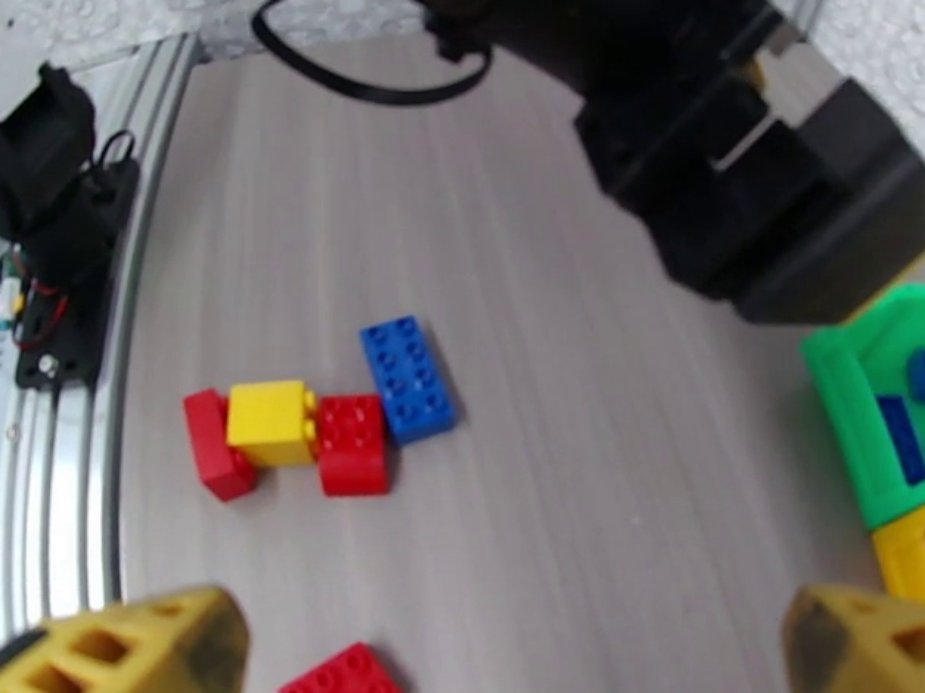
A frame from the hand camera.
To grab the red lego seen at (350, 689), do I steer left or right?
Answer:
left
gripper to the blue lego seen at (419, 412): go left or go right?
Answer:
left
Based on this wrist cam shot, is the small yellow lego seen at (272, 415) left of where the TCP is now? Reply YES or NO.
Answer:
YES
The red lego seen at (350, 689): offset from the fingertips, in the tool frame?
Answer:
7.5 cm to the left; 15.3 cm down; 6.8 cm forward
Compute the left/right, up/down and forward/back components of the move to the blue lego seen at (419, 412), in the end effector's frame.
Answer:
5.2 cm to the left; 8.8 cm down; 18.9 cm forward
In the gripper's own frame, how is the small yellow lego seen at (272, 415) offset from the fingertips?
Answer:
12.1 cm to the left; 7.7 cm down; 16.8 cm forward
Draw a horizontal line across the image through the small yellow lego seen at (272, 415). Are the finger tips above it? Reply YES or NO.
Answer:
NO
